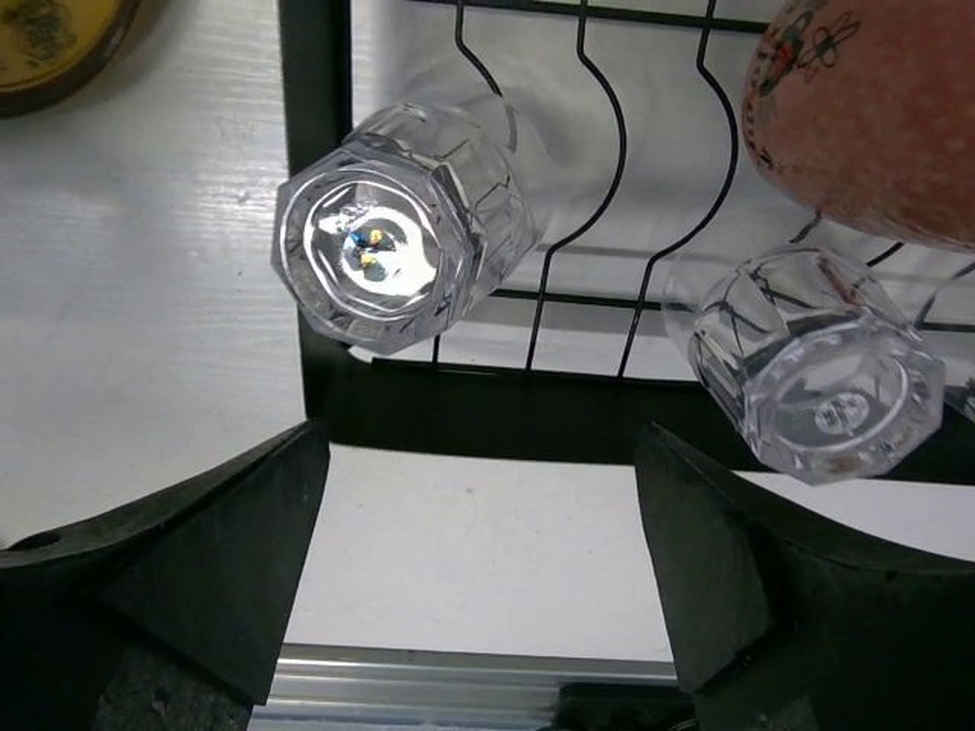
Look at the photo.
Input: Would tapping the yellow patterned plate near 55,41 from the left move it closer to the middle of the image?
Output: Yes
Input: In a horizontally flipped print of this photo, which half, right or left, should you tell a friend to check for the part of the yellow patterned plate near 55,41?
Output: Right
